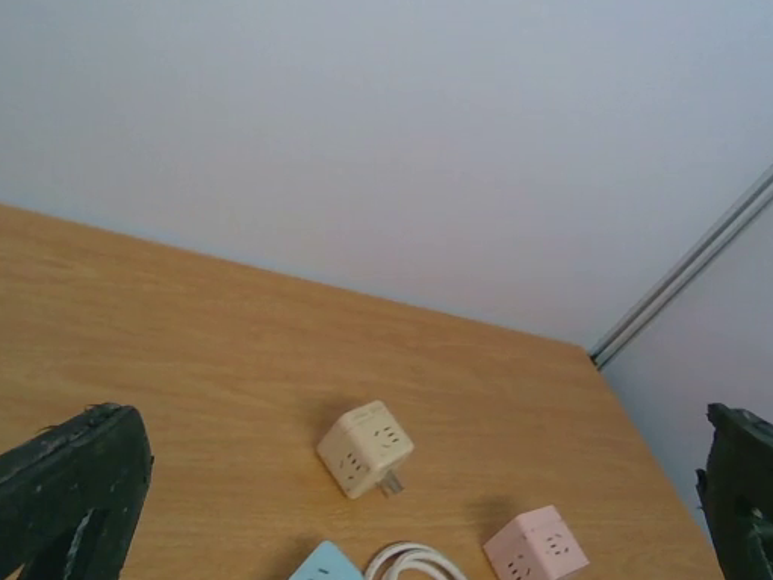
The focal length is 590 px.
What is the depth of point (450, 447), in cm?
64.5
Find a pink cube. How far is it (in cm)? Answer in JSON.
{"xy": [534, 553], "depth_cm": 51.5}
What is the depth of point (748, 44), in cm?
71.7
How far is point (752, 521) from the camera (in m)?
0.080
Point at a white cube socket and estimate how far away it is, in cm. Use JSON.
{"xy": [366, 445], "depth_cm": 50.5}
